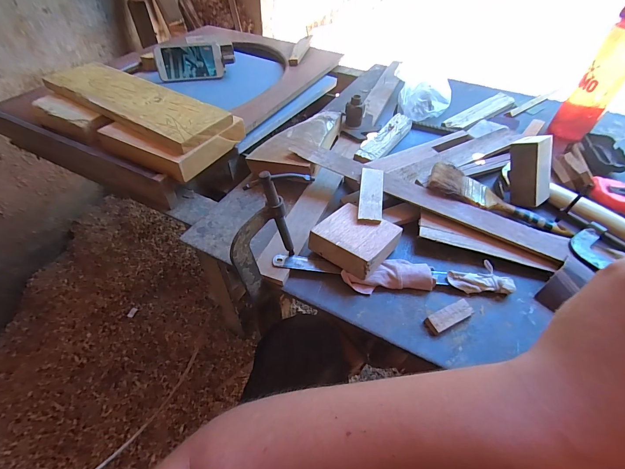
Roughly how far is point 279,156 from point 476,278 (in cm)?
33.8

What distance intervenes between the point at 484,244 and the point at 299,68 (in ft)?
2.133

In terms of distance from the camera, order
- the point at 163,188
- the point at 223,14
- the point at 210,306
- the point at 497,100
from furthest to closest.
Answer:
the point at 223,14, the point at 210,306, the point at 497,100, the point at 163,188

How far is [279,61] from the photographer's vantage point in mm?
836

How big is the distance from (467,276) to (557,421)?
0.273 meters

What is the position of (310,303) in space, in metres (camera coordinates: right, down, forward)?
(-0.002, 0.086, 0.386)

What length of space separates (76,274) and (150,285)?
245 millimetres

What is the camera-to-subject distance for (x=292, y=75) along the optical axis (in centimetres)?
78.2

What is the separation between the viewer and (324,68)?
32.60 inches

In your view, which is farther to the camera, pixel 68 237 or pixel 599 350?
pixel 68 237

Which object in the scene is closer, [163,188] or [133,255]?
[163,188]

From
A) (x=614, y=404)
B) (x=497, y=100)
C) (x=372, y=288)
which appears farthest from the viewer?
(x=497, y=100)

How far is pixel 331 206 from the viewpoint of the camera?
0.483 metres

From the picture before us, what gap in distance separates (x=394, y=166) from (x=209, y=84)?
1.870 feet

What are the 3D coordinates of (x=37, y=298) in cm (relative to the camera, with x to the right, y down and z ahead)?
(-88.8, 20.7, 100.0)

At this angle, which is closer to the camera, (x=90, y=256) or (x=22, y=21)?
(x=22, y=21)

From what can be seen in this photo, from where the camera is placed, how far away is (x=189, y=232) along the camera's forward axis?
45.6 cm

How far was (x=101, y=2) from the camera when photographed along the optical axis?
0.904 m

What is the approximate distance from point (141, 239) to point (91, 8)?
0.694 metres

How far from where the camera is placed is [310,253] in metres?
0.429

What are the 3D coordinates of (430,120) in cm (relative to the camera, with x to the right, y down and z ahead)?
(25.4, -24.6, 66.7)

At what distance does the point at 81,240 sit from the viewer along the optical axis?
108.2cm

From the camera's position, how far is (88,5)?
0.880 metres
